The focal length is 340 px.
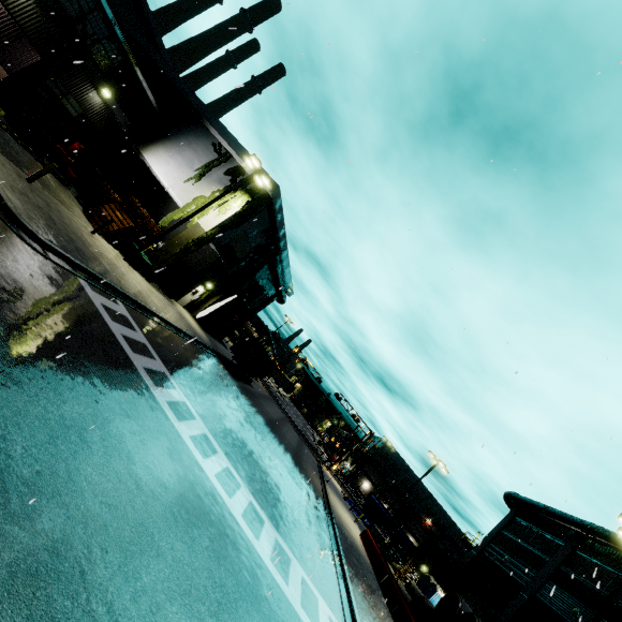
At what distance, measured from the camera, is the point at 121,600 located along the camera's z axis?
4438 millimetres

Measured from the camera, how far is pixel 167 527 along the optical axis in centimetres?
643

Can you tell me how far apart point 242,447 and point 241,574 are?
828cm

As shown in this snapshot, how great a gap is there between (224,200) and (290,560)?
20.4 m

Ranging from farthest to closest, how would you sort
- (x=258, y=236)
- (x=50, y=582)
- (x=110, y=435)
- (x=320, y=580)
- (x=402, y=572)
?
(x=402, y=572) > (x=258, y=236) > (x=320, y=580) > (x=110, y=435) > (x=50, y=582)

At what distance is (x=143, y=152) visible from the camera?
24804 millimetres

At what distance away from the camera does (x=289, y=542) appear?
1237 centimetres

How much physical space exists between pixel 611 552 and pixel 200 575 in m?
31.0

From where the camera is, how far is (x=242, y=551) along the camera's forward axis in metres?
8.54

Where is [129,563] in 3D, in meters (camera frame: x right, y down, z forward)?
(-2.68, 3.70, 4.97)

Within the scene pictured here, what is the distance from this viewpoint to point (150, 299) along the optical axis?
1889cm

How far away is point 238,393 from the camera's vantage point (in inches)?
1044

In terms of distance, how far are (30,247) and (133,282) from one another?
838 cm

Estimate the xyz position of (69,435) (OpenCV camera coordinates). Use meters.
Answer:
(-4.08, 2.10, 5.69)

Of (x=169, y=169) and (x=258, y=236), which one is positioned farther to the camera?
(x=258, y=236)

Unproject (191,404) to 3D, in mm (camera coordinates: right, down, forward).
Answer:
(-4667, 3624, 13197)

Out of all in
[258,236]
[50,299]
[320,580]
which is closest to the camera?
[50,299]

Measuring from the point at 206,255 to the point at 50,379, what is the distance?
21093 mm

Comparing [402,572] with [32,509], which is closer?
[32,509]

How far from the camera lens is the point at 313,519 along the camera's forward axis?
1902 centimetres

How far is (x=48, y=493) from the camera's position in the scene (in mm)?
4543

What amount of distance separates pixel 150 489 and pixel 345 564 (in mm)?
14345

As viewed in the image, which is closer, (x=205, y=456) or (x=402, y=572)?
(x=205, y=456)
